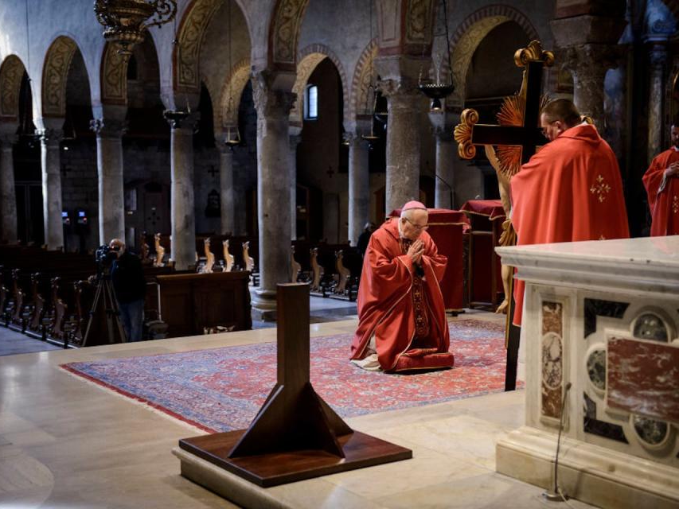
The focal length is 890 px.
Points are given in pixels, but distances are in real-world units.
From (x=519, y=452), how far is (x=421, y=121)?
19.9 meters

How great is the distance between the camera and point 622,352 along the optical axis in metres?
3.18

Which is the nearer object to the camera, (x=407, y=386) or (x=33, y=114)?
(x=407, y=386)

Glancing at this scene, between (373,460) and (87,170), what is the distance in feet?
81.6

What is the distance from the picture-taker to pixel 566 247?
3.56 meters

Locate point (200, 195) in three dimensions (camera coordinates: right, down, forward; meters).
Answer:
(-4.41, -1.88, 28.26)

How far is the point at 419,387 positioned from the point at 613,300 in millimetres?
3289

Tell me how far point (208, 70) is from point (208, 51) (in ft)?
1.67

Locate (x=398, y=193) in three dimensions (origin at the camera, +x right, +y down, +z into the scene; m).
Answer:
(0.78, -0.81, 11.82)

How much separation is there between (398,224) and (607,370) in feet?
13.0

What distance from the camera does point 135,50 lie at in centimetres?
2662

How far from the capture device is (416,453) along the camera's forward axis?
4.13 m

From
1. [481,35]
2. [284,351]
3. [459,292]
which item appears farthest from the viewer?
[481,35]

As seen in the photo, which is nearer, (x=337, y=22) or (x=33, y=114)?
(x=337, y=22)

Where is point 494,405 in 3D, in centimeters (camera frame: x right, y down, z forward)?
(88, 85, 502)

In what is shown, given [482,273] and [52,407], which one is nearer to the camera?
[52,407]

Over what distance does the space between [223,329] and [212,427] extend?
5.44 meters

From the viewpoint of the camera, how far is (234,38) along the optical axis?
23.6 metres

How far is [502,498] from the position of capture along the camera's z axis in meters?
3.41

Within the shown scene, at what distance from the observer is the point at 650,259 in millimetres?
2971

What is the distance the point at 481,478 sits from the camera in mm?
3680

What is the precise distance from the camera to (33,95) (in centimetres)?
2276

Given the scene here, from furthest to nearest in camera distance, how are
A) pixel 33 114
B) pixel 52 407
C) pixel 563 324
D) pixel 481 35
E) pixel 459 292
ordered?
pixel 33 114 → pixel 481 35 → pixel 459 292 → pixel 52 407 → pixel 563 324
